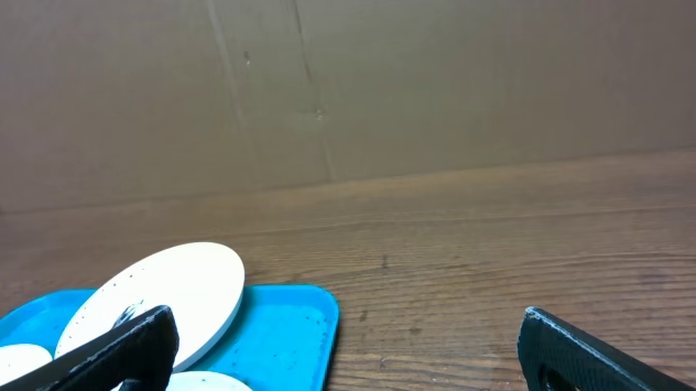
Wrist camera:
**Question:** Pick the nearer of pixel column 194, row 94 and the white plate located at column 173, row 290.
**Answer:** the white plate located at column 173, row 290

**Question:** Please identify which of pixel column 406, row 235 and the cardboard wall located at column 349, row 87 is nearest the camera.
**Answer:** pixel column 406, row 235

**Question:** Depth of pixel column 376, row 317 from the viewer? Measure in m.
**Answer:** ~0.341 m

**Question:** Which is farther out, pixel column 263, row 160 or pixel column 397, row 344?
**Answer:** pixel column 263, row 160

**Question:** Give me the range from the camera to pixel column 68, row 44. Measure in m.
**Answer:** ~0.621 m

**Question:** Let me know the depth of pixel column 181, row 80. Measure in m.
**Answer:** ~0.615 m

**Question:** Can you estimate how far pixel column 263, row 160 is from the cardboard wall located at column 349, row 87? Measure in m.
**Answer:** ~0.208 m

